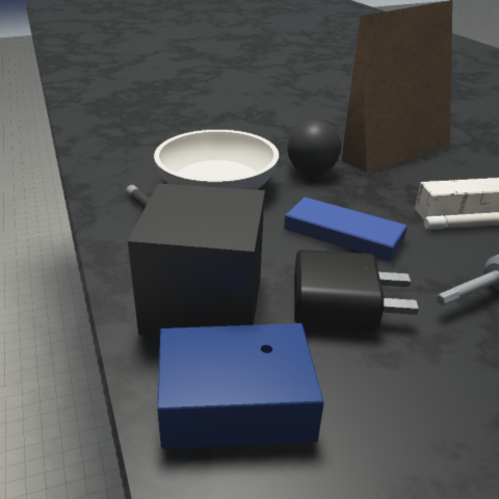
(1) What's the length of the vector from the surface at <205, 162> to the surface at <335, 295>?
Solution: about 7.6 inches
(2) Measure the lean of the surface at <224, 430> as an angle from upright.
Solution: about 0°
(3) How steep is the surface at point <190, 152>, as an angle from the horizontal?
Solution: about 57°
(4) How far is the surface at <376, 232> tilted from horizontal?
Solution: about 0°
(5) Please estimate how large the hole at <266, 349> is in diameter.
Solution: about 0.2 inches
